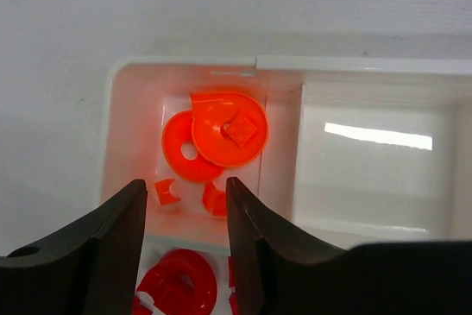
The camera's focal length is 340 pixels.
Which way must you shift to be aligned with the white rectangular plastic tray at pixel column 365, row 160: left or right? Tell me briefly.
Right!
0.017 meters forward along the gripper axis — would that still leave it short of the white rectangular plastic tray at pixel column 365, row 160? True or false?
True.
